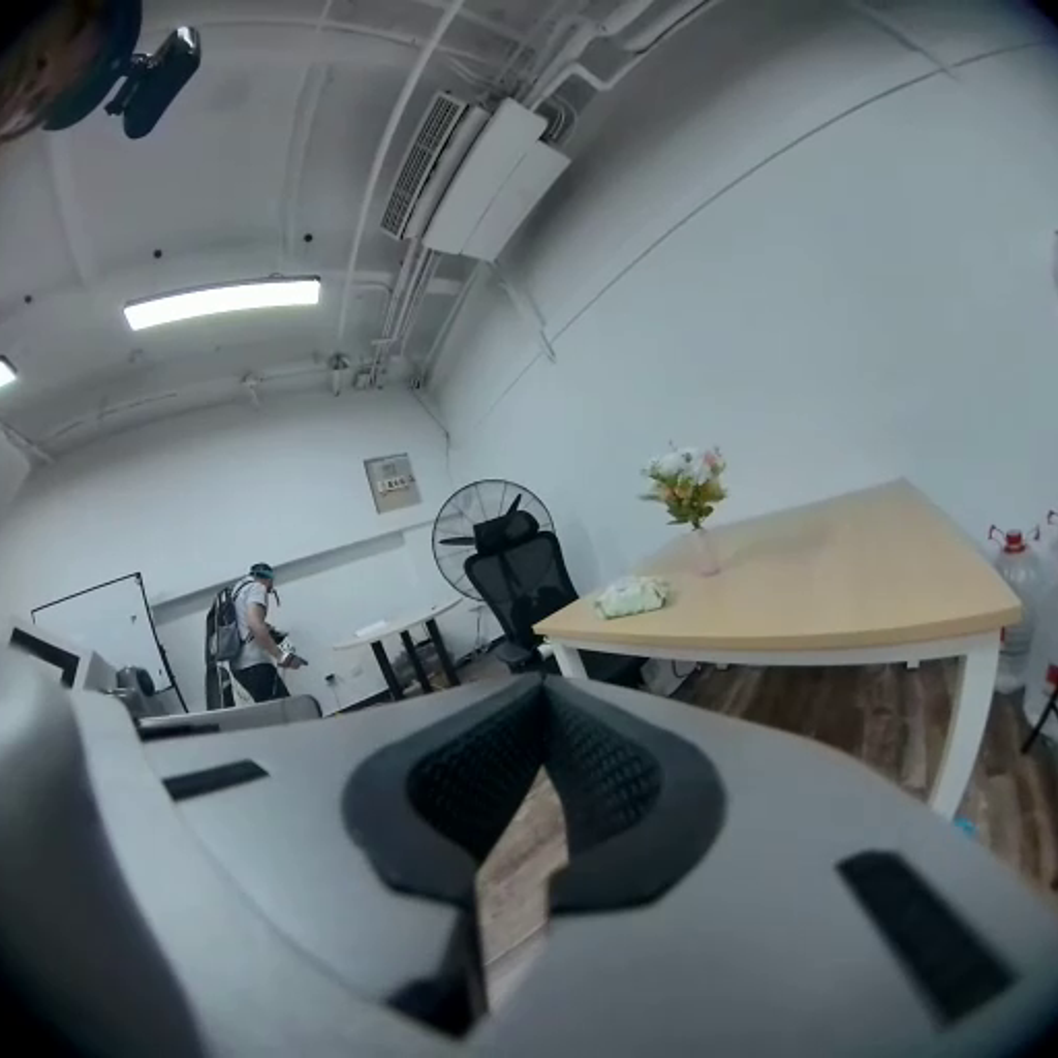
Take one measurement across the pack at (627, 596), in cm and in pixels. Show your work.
Real size ≈ 17.6 cm
Endpoints: (595, 603), (668, 588)
Size in pixels = √((668 − 595)² + (603 − 588)²) = 75 px
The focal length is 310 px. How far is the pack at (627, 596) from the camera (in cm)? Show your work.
Depth = focal length × real size / size in pixels = 310 × 17.6 / 75 = 72.7 cm
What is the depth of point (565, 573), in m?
1.614
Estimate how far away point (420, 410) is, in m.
3.112
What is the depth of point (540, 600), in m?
1.505
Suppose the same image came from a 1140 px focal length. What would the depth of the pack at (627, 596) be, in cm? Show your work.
Depth = focal length × real size / size in pixels = 1140 × 17.6 / 75 = 267.5 cm
